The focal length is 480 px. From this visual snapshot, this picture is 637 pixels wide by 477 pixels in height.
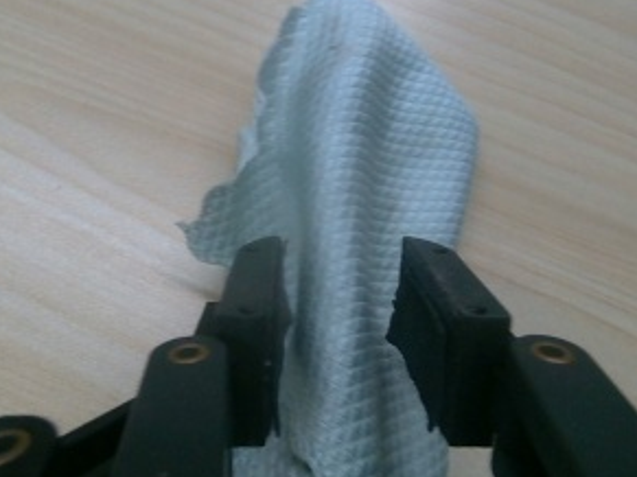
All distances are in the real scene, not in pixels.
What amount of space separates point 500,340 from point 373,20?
0.111 meters

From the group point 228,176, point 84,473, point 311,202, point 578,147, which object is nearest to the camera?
point 84,473

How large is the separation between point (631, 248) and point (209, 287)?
0.130 m

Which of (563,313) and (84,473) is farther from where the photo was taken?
(563,313)

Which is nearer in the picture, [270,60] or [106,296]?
[106,296]

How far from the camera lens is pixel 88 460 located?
0.195 feet

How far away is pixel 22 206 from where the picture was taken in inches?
4.99

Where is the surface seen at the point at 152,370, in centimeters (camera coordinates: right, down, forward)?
(-2.2, 1.8, 6.2)

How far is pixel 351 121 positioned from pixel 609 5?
149 millimetres

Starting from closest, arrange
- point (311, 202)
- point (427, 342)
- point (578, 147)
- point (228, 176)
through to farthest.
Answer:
1. point (427, 342)
2. point (311, 202)
3. point (228, 176)
4. point (578, 147)

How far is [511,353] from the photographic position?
6.9 cm

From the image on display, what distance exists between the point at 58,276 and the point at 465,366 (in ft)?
0.338

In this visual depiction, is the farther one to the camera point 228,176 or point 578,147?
point 578,147

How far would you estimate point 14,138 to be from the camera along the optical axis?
0.440 feet

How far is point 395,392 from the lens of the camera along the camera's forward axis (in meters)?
0.098

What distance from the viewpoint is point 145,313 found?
12.1cm

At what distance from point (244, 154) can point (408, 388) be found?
7.1 cm

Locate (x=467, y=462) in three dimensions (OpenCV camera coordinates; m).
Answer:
(0.036, 0.054, 0.115)

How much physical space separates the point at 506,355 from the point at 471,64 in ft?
0.438

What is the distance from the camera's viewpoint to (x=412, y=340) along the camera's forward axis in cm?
8.7

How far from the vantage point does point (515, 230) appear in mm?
149

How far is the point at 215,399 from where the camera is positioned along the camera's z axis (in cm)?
5.8

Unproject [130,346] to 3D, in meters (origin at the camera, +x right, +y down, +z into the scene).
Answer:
(-0.047, 0.027, 0.117)
